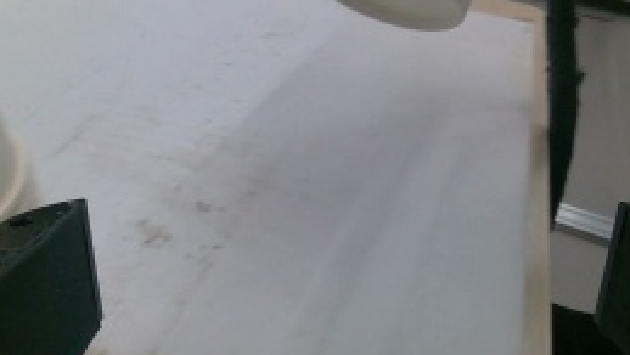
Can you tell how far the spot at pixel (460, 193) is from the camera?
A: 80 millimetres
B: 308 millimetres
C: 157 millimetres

B

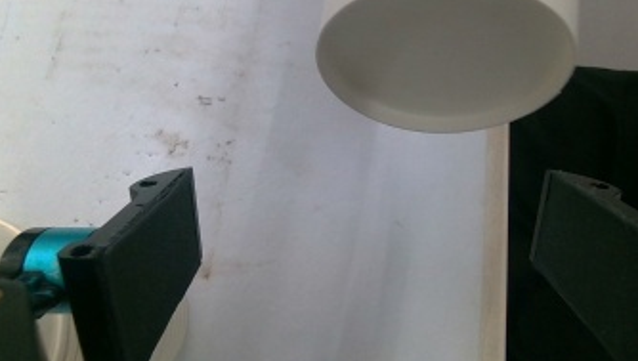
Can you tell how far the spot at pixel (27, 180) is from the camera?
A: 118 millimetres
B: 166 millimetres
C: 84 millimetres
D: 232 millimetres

D

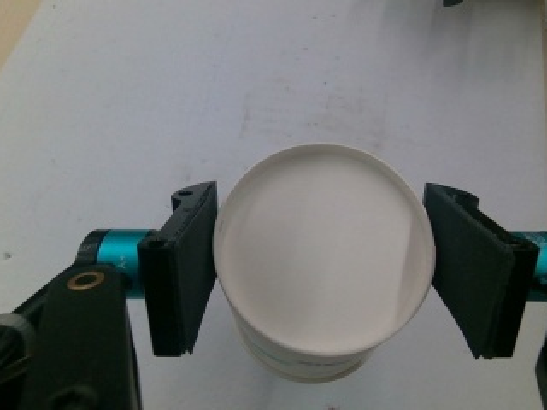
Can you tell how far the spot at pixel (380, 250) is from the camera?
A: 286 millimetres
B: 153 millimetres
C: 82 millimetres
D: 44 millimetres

C

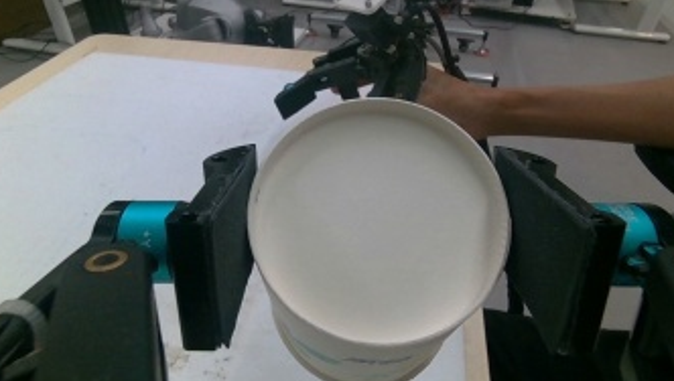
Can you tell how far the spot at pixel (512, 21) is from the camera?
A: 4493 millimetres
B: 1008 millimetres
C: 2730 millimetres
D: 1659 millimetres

C

